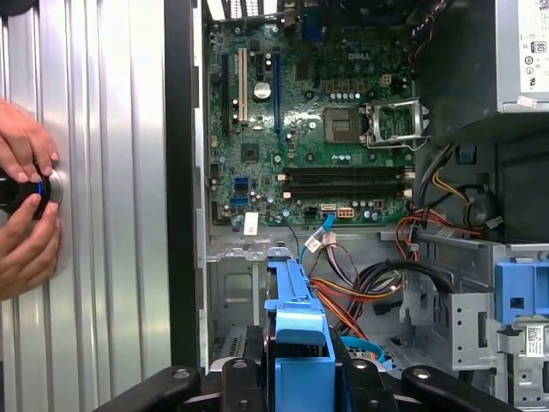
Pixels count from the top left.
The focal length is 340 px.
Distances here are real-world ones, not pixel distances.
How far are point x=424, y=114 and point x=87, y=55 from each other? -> 417 mm.
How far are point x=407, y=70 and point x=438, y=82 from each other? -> 59 mm.
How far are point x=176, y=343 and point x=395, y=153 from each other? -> 318 mm.
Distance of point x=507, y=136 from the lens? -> 364 mm.
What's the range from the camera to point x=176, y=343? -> 251 mm.
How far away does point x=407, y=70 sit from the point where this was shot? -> 407 mm.
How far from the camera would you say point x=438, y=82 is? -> 360 mm.
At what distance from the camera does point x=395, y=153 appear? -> 409 mm.
